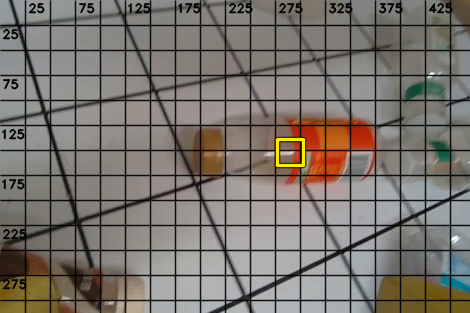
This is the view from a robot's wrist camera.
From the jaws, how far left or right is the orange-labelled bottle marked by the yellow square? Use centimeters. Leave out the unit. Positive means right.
6.1
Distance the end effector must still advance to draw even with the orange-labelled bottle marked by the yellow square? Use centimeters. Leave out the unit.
20.5
